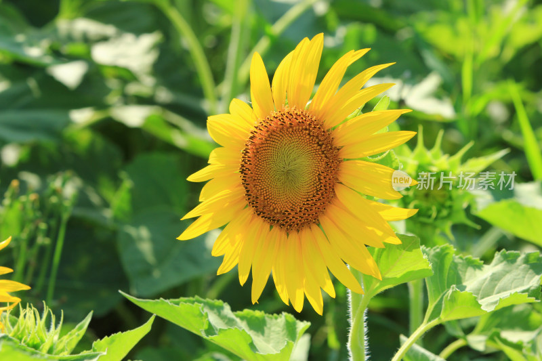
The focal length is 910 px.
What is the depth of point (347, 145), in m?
0.58
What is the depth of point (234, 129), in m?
0.61
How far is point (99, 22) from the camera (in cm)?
107.5
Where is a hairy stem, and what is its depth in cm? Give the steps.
Position in the image: (358, 324)
Opposite edges: (356, 269), (358, 360)
Apparent span = √((358 − 356)² + (360 − 269)²) = 91 px
Real span ≈ 5.9 cm
Distance from the camera = focal length × real span / apparent span = 910 × 5.9 / 91 = 59.0 cm
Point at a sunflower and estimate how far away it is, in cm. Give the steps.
Position in the image: (300, 178)
Opposite edges: (282, 298), (322, 36)
Apparent span = √((322 − 282)² + (298 − 36)²) = 265 px
Real span ≈ 17.4 cm
Distance from the camera = focal length × real span / apparent span = 910 × 17.4 / 265 = 59.8 cm
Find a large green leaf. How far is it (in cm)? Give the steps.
Position in the image: (160, 229)
Opposite edges: (152, 153), (166, 288)
Apparent span = √((166 − 152)² + (288 − 153)²) = 136 px
Real span ≈ 13.1 cm
Distance from the camera = focal length × real span / apparent span = 910 × 13.1 / 136 = 87.7 cm
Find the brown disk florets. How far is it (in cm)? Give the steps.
Position in the image: (289, 168)
Opposite edges: (288, 231), (290, 109)
Apparent span = √((290 − 288)² + (231 − 109)²) = 122 px
Real span ≈ 8.1 cm
Distance from the camera = focal length × real span / apparent span = 910 × 8.1 / 122 = 60.4 cm
